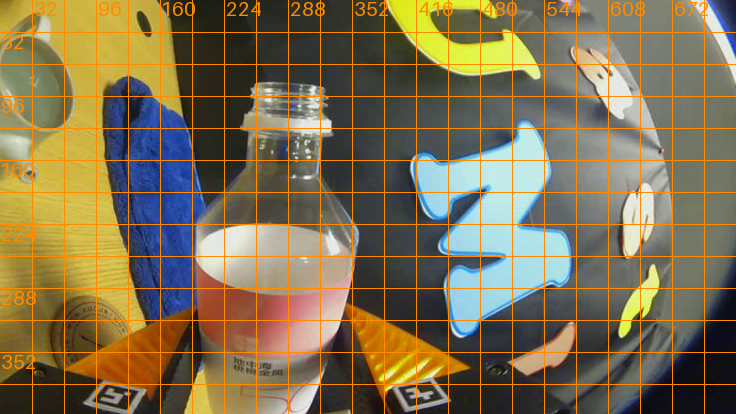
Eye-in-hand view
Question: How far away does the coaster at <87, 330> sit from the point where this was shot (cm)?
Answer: ~13.0 centimetres

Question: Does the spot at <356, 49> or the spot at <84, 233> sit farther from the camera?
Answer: the spot at <356, 49>

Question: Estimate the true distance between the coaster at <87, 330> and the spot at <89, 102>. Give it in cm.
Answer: ~24.5 centimetres

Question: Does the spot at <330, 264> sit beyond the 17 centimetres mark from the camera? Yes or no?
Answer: no

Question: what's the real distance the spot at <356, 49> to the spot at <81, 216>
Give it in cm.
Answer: ~52.4 centimetres

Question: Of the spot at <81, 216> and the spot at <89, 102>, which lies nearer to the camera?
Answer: the spot at <81, 216>

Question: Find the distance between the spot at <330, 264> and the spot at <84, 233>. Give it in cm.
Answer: ~20.6 centimetres

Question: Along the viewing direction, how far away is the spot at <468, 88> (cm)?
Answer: ~56.4 centimetres

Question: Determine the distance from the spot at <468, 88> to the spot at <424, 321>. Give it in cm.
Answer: ~47.5 centimetres

